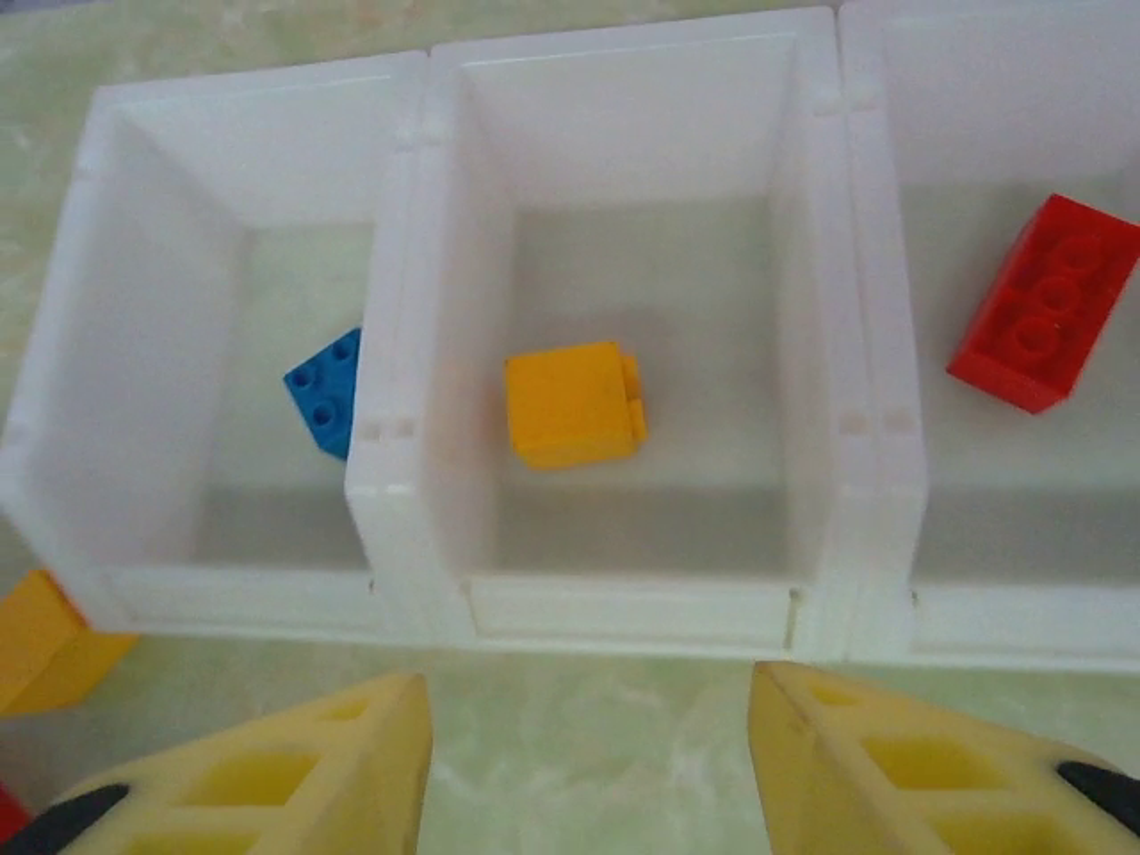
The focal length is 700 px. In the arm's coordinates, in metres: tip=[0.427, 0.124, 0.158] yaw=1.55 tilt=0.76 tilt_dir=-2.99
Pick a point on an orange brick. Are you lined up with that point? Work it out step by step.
Orange brick: at (574, 403)
Going straight down, the gripper lands at: (661, 672)
Offset right in the picture ≈ -0.021 m
Offset up in the picture ≈ 0.083 m
Picture right, in the arm's axes = (cos(yaw), sin(yaw)) = (cos(1.55), sin(1.55)) = (0.021, 1.000)
Picture up, in the arm's axes = (-sin(yaw), cos(yaw)) = (-1.000, 0.021)
Move = offset right * picture right + offset up * picture up = -0.021 * (0.021, 1.000) + 0.083 * (-1.000, 0.021) = (-0.083, -0.019) m
New position = tip + move = (0.427, 0.124) + (-0.083, -0.019) = (0.344, 0.105) m
Length of the move = sqrt((-0.083)^2 + (-0.019)^2) = 0.085 m
Lined up (within 0.02 m)? 0.085 >= 0.02, so no
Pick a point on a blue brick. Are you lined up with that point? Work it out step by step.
Blue brick: at (325, 394)
Going straight down, the gripper lands at: (661, 672)
Offset right in the picture ≈ -0.103 m
Offset up in the picture ≈ 0.090 m
Picture right, in the arm's axes = (cos(yaw), sin(yaw)) = (cos(1.55), sin(1.55)) = (0.021, 1.000)
Picture up, in the arm's axes = (-sin(yaw), cos(yaw)) = (-1.000, 0.021)
Move = offset right * picture right + offset up * picture up = -0.103 * (0.021, 1.000) + 0.090 * (-1.000, 0.021) = (-0.092, -0.101) m
New position = tip + move = (0.427, 0.124) + (-0.092, -0.101) = (0.335, 0.023) m
Length of the move = sqrt((-0.092)^2 + (-0.101)^2) = 0.137 m
Lined up (within 0.02 m)? 0.137 >= 0.02, so no
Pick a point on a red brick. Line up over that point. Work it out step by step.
Red brick: at (1050, 303)
Going straight down, the gripper lands at: (661, 672)
Offset right in the picture ≈ 0.132 m
Offset up in the picture ≈ 0.109 m
Picture right, in the arm's axes = (cos(yaw), sin(yaw)) = (cos(1.55), sin(1.55)) = (0.021, 1.000)
Picture up, in the arm's axes = (-sin(yaw), cos(yaw)) = (-1.000, 0.021)
Move = offset right * picture right + offset up * picture up = 0.132 * (0.021, 1.000) + 0.109 * (-1.000, 0.021) = (-0.106, 0.134) m
New position = tip + move = (0.427, 0.124) + (-0.106, 0.134) = (0.321, 0.258) m
Length of the move = sqrt((-0.106)^2 + 0.134^2) = 0.171 m
Lined up before moving (within 0.02 m)? 0.171 >= 0.02, so no
